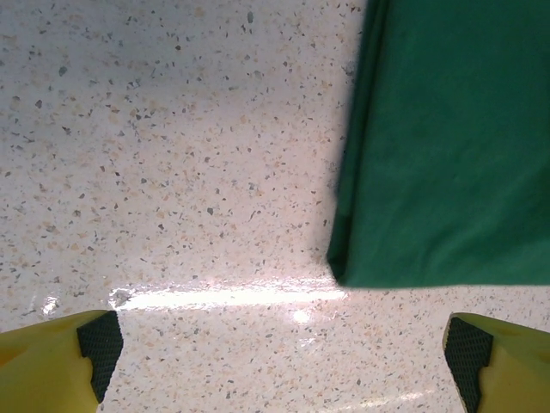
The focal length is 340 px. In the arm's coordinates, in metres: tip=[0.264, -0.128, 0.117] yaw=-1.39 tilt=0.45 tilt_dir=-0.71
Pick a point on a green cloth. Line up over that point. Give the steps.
Green cloth: pixel (443, 189)
Spot straight below the gripper: (214, 231)
Error right in the image ≈ 0.161 m
Error up in the image ≈ 0.017 m
Image right, in the arm's axes = (cos(yaw), sin(yaw)) = (cos(-1.39), sin(-1.39)) = (0.180, -0.984)
Image up, in the arm's axes = (-sin(yaw), cos(yaw)) = (0.984, 0.180)
Move = error right · image right + error up · image up = 0.161 · (0.180, -0.984) + 0.017 · (0.984, 0.180) = (0.046, -0.155) m
Goal = tip + move = (0.264, -0.128) + (0.046, -0.155) = (0.310, -0.283) m
Distance to move = √(0.046² + (-0.155)²) = 0.162 m
Lined up before moving (within 0.02 m)? 0.162 ≥ 0.02, so no
